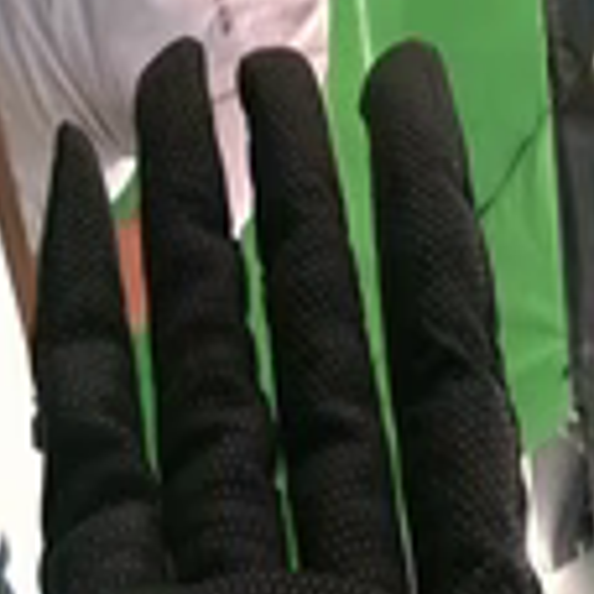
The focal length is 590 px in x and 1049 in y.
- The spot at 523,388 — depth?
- 146.6 cm
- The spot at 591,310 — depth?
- 254.6 cm
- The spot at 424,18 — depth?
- 131.0 cm
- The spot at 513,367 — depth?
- 145.5 cm
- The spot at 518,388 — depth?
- 146.5 cm
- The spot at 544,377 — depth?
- 147.0 cm
